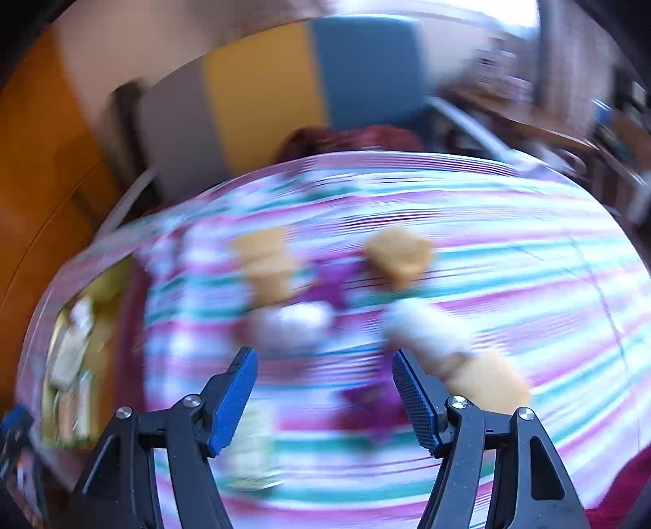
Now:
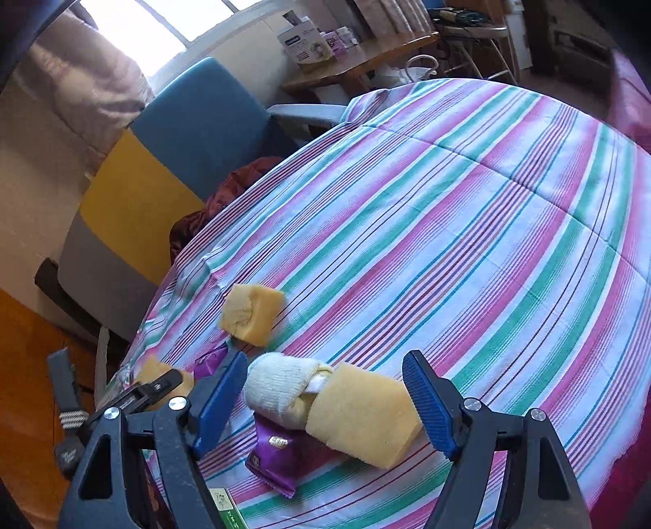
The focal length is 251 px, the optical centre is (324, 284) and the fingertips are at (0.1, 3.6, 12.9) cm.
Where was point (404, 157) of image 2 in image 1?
[548, 230]
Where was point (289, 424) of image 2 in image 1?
[435, 372]
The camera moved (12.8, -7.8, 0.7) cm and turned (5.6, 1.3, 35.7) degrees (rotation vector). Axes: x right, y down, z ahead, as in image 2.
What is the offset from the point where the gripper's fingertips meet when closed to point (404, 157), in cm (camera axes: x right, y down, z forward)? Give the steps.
Same point in image 1: (548, 230)
Lens distortion: too large to triangulate
Depth by eye ≈ 27.2 cm
Right of the camera ≈ 9.9 cm
Down from the camera ≈ -15.8 cm
From the fingertips = (right, down, depth) − fingertips = (9.9, -15.8, 27.2) − (0.1, 3.6, 12.9) = (9.8, -19.4, 14.3) cm
Between the fingers? no
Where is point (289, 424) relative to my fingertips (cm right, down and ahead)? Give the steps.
Same point in image 1: (435, 372)
Lens distortion: too large to triangulate
Depth by eye ≈ 15.8 cm
Right of the camera ≈ -2.5 cm
Down from the camera ≈ 10.0 cm
From the fingertips = (right, down, depth) − fingertips = (-2.5, 10.0, 15.8) − (0.1, 3.6, 12.9) = (-2.6, 6.4, 2.9) cm
Between the fingers? no
